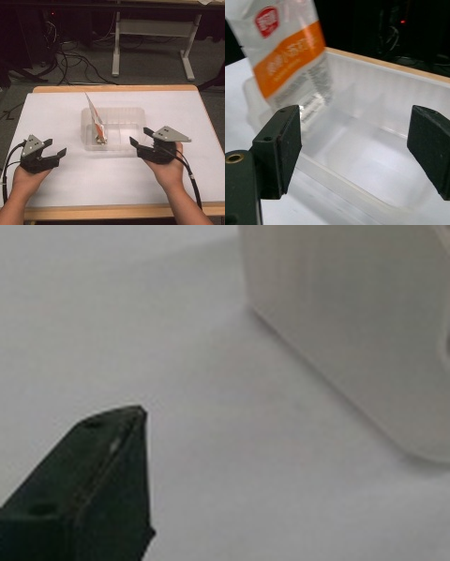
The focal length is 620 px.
### Camera-to-pixel (117, 491) range, in inches? Just the number.
3.3

### What is the distance between the frosted bin wall at (346, 291) and pixel (55, 548), measured point to point, in inches? Just the number.
6.0

### I'd like to know which is nearer the camera: pixel (55, 548) or pixel (179, 554).
pixel (55, 548)

### Looking at this photo, what's the depth of the frosted bin wall at (346, 291), in inches? Just the number.
7.9

### Pixel (24, 373) or pixel (335, 514), which one's closer?
pixel (335, 514)

### distance from pixel (335, 514) to pixel (275, 254), in inches? Just the number.
3.8

### Please give distance of pixel (24, 373) from pixel (117, 491). In inches, please. Just the number.
7.2

